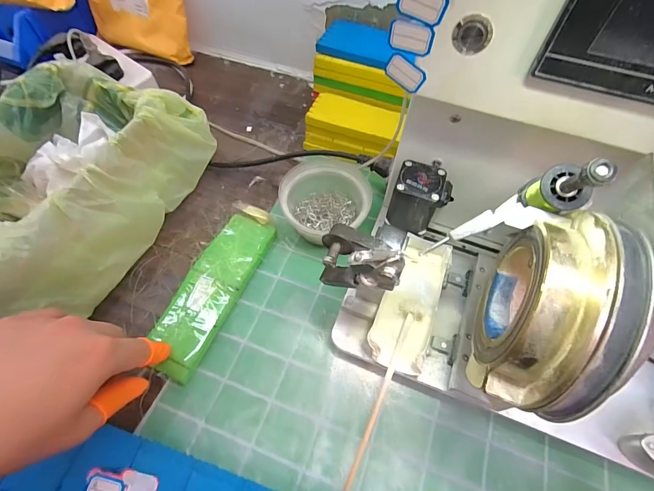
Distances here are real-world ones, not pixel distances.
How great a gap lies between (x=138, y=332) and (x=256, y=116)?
0.333 m

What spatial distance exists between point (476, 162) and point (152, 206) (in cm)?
32.3

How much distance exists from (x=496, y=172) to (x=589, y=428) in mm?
236

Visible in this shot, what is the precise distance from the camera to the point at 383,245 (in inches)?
9.88

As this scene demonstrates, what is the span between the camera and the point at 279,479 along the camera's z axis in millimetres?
283

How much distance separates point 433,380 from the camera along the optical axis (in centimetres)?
30.8

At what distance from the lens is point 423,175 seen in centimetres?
31.5

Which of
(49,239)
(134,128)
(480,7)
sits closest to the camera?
(480,7)

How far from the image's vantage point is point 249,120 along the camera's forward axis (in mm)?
506

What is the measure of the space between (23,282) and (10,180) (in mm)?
151

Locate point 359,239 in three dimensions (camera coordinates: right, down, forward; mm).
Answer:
(23, -4, 248)

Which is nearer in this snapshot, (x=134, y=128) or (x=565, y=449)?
(x=565, y=449)

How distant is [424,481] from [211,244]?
11.85 inches

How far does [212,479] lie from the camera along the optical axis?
0.261 metres

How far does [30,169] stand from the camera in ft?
1.208

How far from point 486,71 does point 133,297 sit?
36.9 cm

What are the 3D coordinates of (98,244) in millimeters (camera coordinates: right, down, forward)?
(-213, -1, 323)

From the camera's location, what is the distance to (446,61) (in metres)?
0.217

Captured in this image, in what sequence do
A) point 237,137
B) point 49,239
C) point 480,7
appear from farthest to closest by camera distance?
1. point 237,137
2. point 49,239
3. point 480,7

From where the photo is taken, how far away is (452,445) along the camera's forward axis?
299 mm

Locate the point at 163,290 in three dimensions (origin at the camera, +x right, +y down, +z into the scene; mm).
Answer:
(-172, 48, 366)

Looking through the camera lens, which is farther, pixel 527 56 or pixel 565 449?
pixel 565 449
